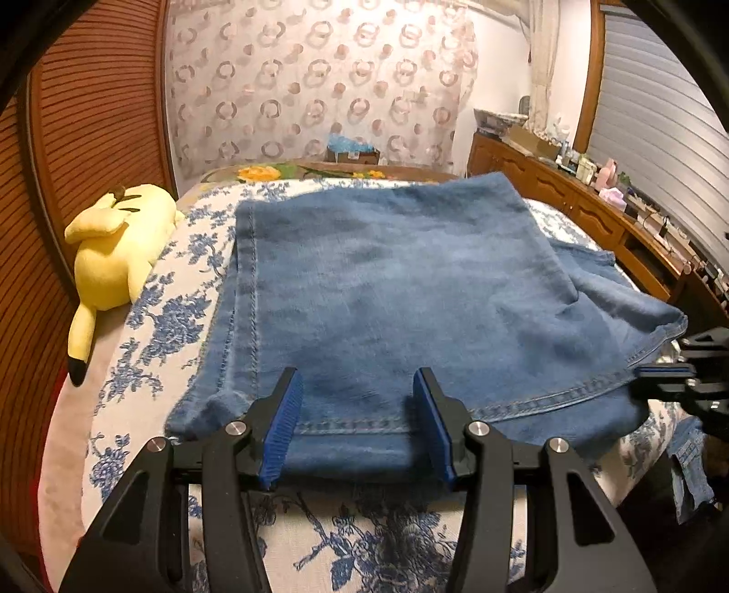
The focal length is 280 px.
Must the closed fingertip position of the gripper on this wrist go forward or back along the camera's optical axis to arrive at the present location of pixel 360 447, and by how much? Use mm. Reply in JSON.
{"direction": "back", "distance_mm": 27}

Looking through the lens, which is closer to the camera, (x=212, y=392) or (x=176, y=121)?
(x=212, y=392)

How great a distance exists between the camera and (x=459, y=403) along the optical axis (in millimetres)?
89

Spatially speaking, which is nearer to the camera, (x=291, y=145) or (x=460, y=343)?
(x=460, y=343)

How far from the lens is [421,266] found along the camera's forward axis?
173 millimetres

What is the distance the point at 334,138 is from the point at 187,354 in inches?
77.45

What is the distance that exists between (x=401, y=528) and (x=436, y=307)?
11.8cm

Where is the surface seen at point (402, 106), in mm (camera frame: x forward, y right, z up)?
(1614, 315, 1404)

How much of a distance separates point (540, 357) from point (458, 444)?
0.308ft

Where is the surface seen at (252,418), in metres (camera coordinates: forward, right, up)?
(0.080, -0.033, -0.036)

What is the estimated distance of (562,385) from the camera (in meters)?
0.116

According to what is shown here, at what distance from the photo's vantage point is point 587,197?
0.975 m

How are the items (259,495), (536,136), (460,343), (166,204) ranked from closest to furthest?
(259,495) → (460,343) → (166,204) → (536,136)

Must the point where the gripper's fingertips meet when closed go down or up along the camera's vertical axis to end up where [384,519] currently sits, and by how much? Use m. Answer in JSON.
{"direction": "down", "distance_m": 0.063}

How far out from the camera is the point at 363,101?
1.569m

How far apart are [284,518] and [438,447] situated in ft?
0.266

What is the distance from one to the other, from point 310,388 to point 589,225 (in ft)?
4.999

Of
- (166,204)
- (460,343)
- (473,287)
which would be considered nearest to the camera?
(460,343)

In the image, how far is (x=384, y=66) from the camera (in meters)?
1.391

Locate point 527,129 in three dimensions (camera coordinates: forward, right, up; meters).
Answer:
(1.363, 1.147, 1.189)

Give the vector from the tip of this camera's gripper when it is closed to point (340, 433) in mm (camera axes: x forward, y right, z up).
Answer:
(-22, -7, -18)

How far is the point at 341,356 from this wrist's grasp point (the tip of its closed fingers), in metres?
0.013

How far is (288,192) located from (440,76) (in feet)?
6.446

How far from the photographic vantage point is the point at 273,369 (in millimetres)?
129

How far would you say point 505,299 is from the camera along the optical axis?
155mm

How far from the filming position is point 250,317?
152mm

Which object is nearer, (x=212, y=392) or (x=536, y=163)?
(x=212, y=392)
